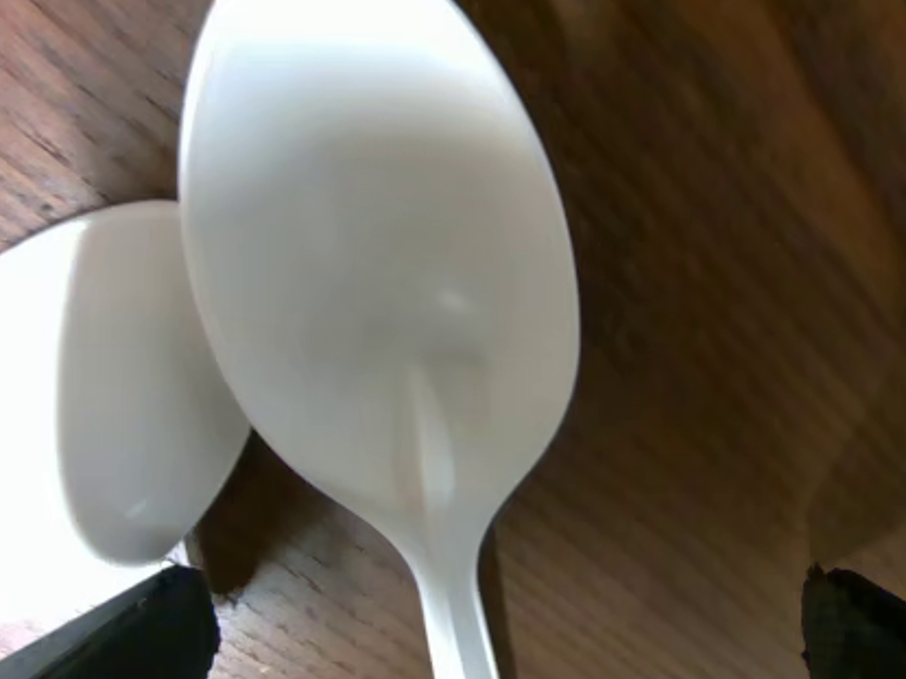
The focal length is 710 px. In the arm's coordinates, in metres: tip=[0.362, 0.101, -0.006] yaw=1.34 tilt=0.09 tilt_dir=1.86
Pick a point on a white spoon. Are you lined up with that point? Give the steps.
White spoon: at (55, 429)
Going straight down, the gripper lands at: (491, 574)
Offset right in the image: about -0.053 m
Offset up in the image: about 0.028 m
Image right, in the arm's axes = (cos(yaw), sin(yaw)) = (cos(1.34), sin(1.34)) = (0.229, 0.973)
Image up, in the arm's axes = (-sin(yaw), cos(yaw)) = (-0.973, 0.229)
Move = offset right * image right + offset up * image up = -0.053 * (0.229, 0.973) + 0.028 * (-0.973, 0.229) = (-0.039, -0.045) m
Goal = tip + move = (0.362, 0.101) + (-0.039, -0.045) = (0.323, 0.056) m
Length of the move = sqrt((-0.039)^2 + (-0.045)^2) = 0.060 m
Lined up (within 0.02 m)? 0.060 >= 0.02, so no
